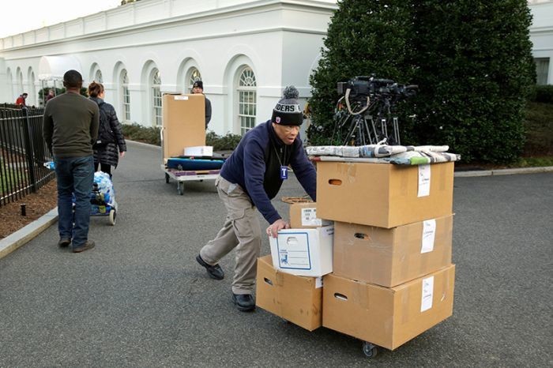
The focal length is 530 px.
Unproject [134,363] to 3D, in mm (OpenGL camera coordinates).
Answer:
(-990, -1255, -3709)

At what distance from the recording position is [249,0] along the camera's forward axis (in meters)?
17.5

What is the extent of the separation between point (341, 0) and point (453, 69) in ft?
11.0

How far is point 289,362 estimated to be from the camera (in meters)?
3.74

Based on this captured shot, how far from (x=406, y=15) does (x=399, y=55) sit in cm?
97

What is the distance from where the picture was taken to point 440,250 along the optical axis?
156 inches

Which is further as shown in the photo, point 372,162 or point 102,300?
point 102,300

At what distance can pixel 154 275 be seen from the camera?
552cm

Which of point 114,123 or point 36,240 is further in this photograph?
point 114,123

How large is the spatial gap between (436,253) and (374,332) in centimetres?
77

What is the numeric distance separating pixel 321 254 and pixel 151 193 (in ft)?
22.5

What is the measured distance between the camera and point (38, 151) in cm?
1005

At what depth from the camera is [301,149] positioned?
4633 millimetres

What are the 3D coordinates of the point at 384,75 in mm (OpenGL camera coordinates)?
(2574, 2593, -12680)

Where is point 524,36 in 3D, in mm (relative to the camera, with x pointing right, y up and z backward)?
(6132, 3636, -13109)

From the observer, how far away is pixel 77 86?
6180 millimetres

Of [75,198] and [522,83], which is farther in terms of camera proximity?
[522,83]

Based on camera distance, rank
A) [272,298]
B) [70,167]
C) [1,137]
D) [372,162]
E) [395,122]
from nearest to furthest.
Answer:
[372,162]
[272,298]
[70,167]
[1,137]
[395,122]

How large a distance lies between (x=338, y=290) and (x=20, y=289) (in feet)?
10.4

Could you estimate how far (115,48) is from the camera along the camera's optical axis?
89.7 feet

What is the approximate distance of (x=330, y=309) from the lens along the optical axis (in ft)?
12.8

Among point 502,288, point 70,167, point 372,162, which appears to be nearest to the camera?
point 372,162

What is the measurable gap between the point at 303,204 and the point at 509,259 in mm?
3298
